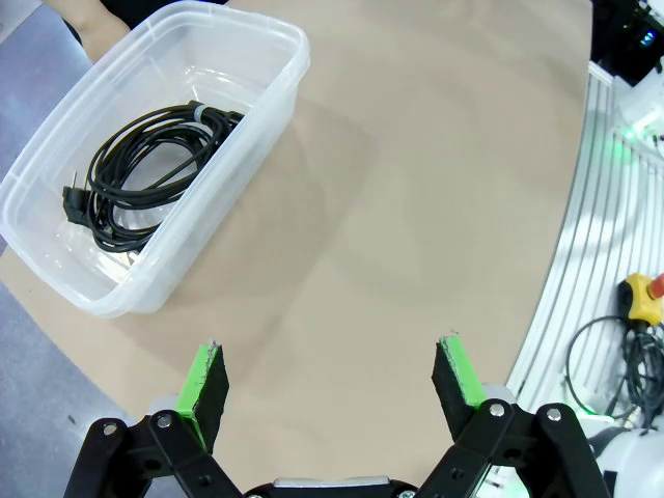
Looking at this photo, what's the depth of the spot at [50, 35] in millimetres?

1694 mm

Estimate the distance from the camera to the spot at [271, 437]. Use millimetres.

325 mm

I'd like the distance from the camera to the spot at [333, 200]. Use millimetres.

403 mm

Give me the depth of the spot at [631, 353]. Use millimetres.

483 mm

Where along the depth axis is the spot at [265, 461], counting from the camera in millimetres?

317 mm

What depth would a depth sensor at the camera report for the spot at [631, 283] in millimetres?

510 mm

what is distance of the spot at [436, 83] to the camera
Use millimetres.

468 mm

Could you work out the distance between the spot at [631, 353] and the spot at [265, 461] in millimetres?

602 mm

